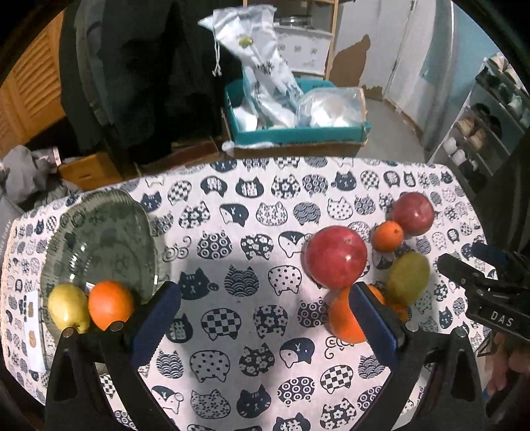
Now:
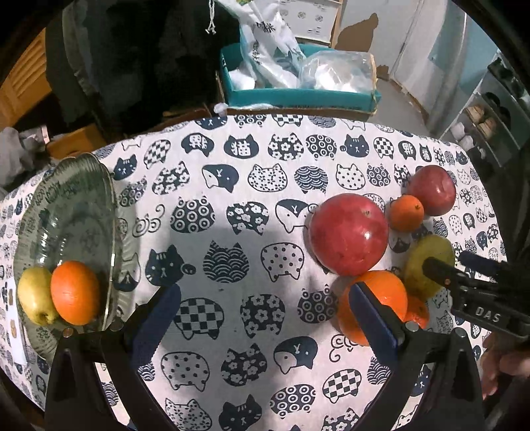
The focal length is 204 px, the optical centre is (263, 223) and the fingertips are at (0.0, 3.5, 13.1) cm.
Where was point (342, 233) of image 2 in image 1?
[330, 257]
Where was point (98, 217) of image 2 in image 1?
[128, 243]
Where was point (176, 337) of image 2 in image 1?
[204, 339]
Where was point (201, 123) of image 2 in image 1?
[215, 166]
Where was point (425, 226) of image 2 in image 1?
[408, 245]
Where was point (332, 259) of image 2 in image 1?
[323, 277]
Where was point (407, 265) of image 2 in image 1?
[389, 279]
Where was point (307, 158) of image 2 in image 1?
[303, 195]
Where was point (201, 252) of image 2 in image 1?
[222, 274]
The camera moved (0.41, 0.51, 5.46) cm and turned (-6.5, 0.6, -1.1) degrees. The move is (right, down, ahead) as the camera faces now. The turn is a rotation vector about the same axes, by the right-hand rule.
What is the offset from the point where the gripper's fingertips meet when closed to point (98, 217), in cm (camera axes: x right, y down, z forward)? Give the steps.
In image 1: (128, 243)
Lens distortion: too large to triangulate
Depth ≈ 18.2 cm
Right of the camera ≈ -19.4 cm
Down from the camera ≈ -0.8 cm
Offset = (right, down, depth) - fingertips = (-19.4, -0.8, 18.2) - (0.0, 3.5, 13.1) = (-19.4, -4.3, 5.1) cm
If I closed now, would that point be between the fingertips? no
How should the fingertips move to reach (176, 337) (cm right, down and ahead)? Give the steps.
In image 1: (204, 339)
Lens distortion: large, but it mostly cancels out here
With the camera's turn undone = (204, 339) rotated by (6.5, -0.6, 1.1) degrees = (203, 309)
Shift in y = 309 - 337 = -28 px
Pixels from centre = 309 - 223 = 86 px
Depth = (focal length · move down - pixels from centre · move ahead) / shift = (204 · 0.51 - 86 · 5.46) / (-28) = (104.04 - 469.56) / (-28) = -365.52 / (-28) = 13.1 cm
Right of the camera ≈ -6.8 cm
Down from the camera ≈ 8.9 cm
Offset = (right, down, depth) - fingertips = (-6.8, 8.9, 13.1) - (0.0, 3.5, 13.1) = (-6.8, 5.4, 0.0) cm
If I closed now, would that point be between the fingertips? no
